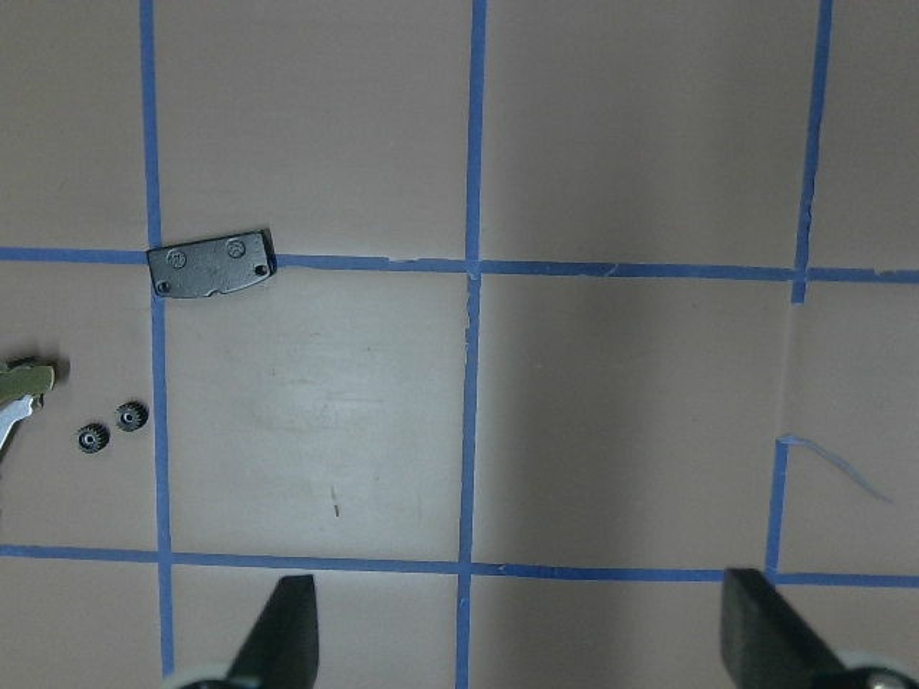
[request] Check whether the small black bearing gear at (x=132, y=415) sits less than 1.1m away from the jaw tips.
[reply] Yes.
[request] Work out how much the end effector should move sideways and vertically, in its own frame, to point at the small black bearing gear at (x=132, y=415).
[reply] Left: 0.271m and down: 0.035m.
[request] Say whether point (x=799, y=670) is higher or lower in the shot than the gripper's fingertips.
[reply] Lower.
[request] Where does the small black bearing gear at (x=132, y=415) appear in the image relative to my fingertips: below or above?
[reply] Above.
